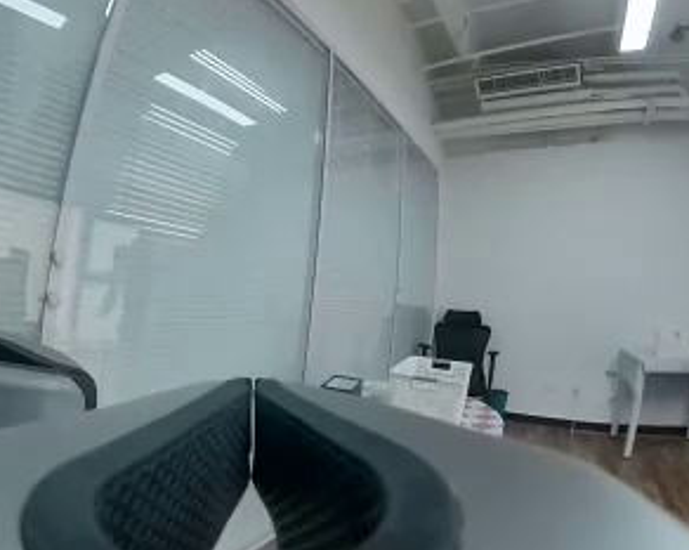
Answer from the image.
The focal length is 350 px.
Locate the white basket with one point. (428, 388)
